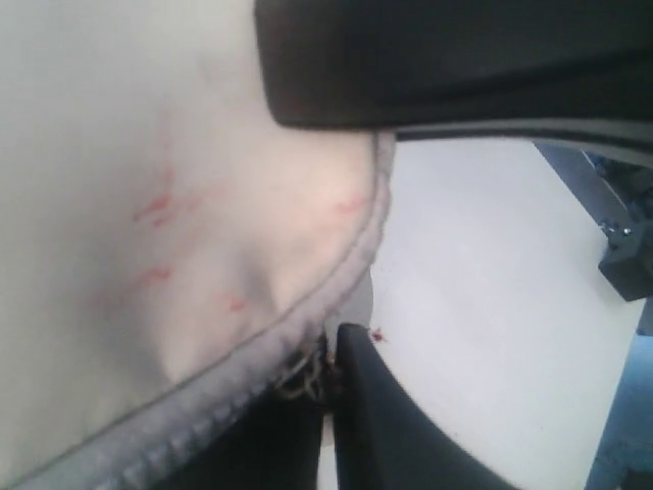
Estimate the camera's range to the point at (623, 313). Use millimeters. A rough figure will do. Tell me briefly. -> The depth of the point at (623, 313) is 439 millimetres.
Is the point at (431, 442) or the point at (632, 329) the nearer one? Answer in a sentence. -> Looking at the point at (431, 442) and the point at (632, 329), what sits nearer the lens is the point at (431, 442).
In terms of distance to the camera, which is greater: the point at (630, 237) or the point at (437, 211)? Answer in a sentence. -> Measured from the camera, the farther of the point at (630, 237) and the point at (437, 211) is the point at (630, 237).
So how far away from us is the point at (557, 360) in this picture? Use millimeters. A rough figure will do. Answer in a sentence. -> The picture puts the point at (557, 360) at a depth of 368 millimetres.
Distance of the point at (495, 305) from the lens? Use millimeters. A rough figure will do. Tell me briefly. -> The depth of the point at (495, 305) is 360 millimetres.
